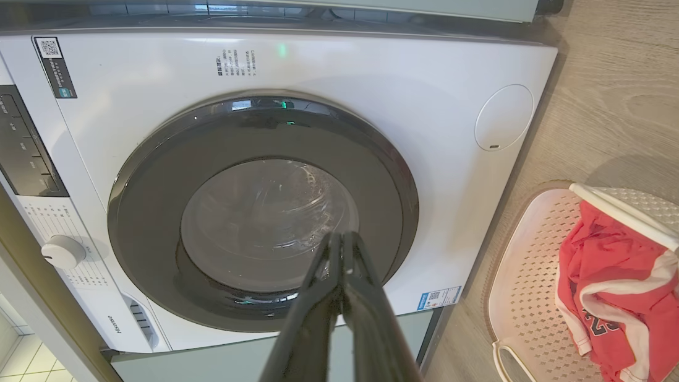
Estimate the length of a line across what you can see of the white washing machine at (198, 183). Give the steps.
True size: about 81.8 cm
Endpoints: (9, 194), (512, 165)
Apparent size = sqrt((512 - 9)^2 + (194 - 165)^2) = 504 px
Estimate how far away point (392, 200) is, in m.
0.501
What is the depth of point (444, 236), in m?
0.628
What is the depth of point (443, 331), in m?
0.931
